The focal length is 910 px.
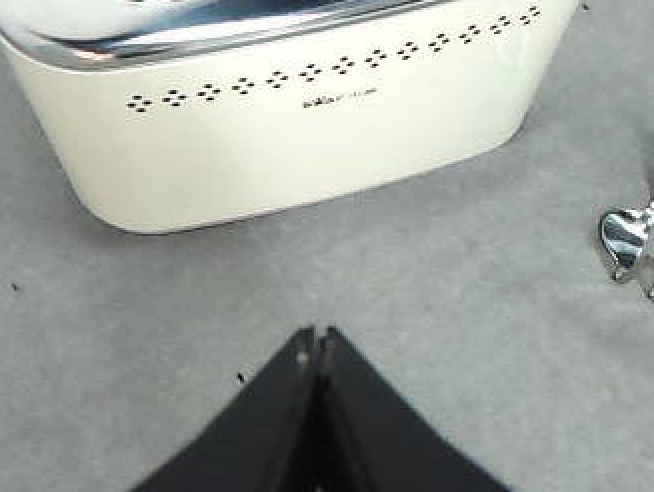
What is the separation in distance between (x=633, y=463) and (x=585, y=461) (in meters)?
0.023

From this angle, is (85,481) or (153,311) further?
(153,311)

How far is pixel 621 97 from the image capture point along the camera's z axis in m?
0.516

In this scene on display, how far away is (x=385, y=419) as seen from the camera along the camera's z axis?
0.102 meters

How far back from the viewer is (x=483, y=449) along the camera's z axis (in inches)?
17.40

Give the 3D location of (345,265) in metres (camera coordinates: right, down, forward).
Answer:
(0.009, 0.010, 0.472)

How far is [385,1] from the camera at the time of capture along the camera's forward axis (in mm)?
317

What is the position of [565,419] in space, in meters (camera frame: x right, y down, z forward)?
(0.115, 0.083, 0.449)

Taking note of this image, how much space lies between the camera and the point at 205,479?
89mm

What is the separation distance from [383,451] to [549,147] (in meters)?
0.431

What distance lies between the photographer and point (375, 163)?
43.6cm

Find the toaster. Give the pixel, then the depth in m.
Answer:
[303, 103], 0.358 m

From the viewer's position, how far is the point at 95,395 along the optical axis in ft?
1.458

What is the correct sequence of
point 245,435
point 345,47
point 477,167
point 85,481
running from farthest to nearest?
point 477,167
point 85,481
point 345,47
point 245,435

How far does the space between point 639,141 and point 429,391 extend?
18.7 centimetres

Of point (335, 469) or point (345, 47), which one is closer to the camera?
point (335, 469)

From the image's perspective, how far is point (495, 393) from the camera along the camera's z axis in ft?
1.482

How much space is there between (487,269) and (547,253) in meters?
0.034
